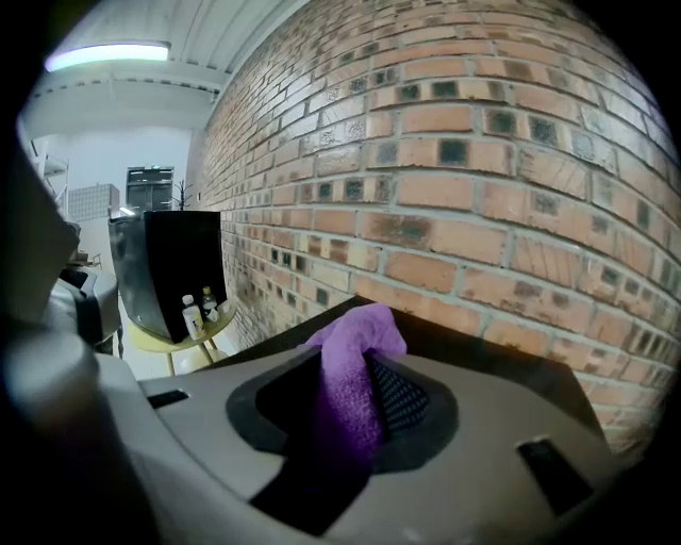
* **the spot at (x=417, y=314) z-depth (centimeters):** 25.1
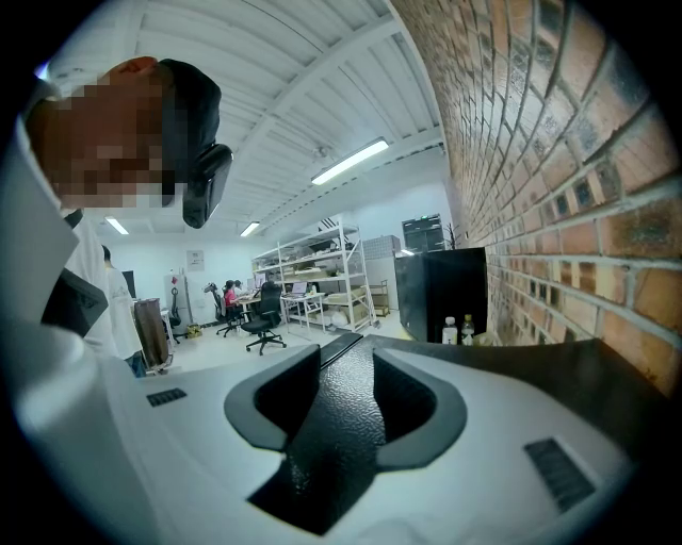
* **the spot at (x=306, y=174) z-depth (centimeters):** 267.5
